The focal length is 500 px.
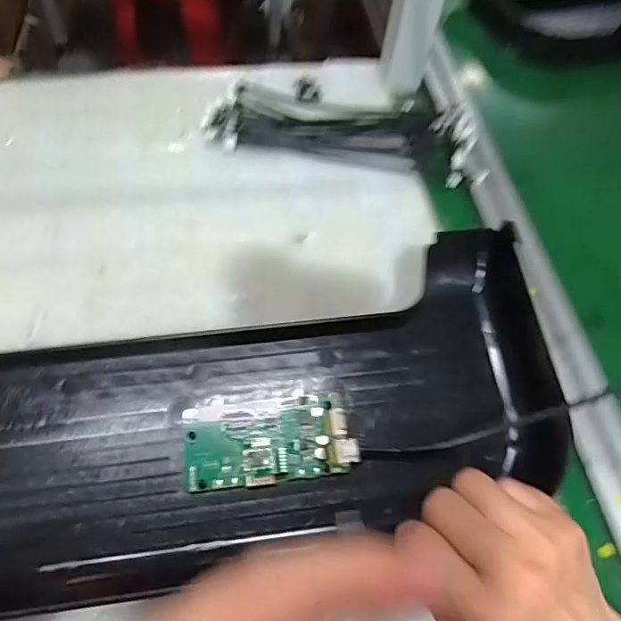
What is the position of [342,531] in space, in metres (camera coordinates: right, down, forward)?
(0.018, 0.125, 0.284)

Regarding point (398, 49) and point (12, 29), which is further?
point (12, 29)

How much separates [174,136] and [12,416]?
300 mm

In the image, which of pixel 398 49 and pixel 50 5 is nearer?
pixel 398 49

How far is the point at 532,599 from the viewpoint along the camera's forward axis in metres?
0.21

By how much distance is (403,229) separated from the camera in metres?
0.44

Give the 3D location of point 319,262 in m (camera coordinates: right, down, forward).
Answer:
(0.008, -0.040, 0.416)

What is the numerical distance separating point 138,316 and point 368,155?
10.74 inches

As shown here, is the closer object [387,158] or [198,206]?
[198,206]

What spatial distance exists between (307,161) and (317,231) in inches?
3.44

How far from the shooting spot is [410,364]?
326 millimetres

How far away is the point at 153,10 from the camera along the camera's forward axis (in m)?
1.46

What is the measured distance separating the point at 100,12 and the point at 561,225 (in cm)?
190.7

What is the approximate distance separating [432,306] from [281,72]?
0.35 meters

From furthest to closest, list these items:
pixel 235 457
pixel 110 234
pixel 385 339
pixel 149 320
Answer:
1. pixel 110 234
2. pixel 149 320
3. pixel 385 339
4. pixel 235 457

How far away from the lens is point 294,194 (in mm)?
452

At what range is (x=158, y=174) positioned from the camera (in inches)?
17.91

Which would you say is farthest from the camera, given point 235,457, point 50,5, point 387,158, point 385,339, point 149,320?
point 50,5

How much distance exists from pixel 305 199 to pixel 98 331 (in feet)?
0.68

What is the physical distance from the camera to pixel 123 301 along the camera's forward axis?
38.1cm

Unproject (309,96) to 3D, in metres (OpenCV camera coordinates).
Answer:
(-0.001, -0.230, 0.537)

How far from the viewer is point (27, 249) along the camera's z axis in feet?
1.31

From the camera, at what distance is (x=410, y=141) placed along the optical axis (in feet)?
1.67
